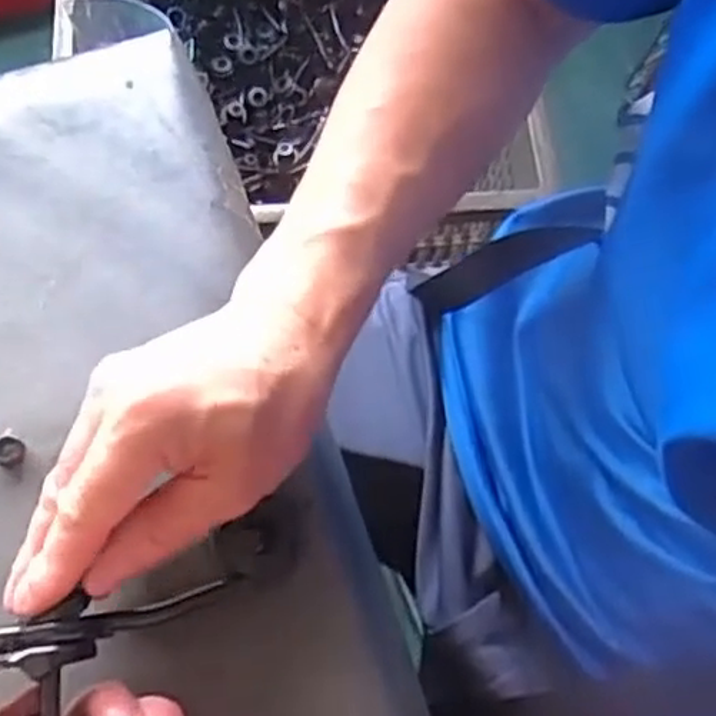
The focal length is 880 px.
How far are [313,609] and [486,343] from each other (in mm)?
171

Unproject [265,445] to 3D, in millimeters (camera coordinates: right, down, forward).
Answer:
(-35, 30, 330)

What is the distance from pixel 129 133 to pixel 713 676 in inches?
14.20

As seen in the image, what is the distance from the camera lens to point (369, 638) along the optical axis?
389mm

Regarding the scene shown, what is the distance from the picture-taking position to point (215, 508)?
1.077ft

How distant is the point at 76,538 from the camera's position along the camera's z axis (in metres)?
0.305

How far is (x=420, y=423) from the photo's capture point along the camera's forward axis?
51.0cm

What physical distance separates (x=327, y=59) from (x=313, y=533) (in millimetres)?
972

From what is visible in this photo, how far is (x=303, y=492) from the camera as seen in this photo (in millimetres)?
398

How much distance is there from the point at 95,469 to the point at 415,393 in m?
0.246

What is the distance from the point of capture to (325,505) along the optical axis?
0.401 meters

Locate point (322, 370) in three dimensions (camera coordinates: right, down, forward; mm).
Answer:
(-14, 3, 343)

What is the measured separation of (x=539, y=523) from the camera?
45.2cm

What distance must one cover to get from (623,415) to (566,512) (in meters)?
0.059

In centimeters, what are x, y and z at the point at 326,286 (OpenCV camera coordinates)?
(-1.3, -2.9, 34.4)

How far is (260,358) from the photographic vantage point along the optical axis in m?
0.330

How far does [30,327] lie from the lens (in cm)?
40.6
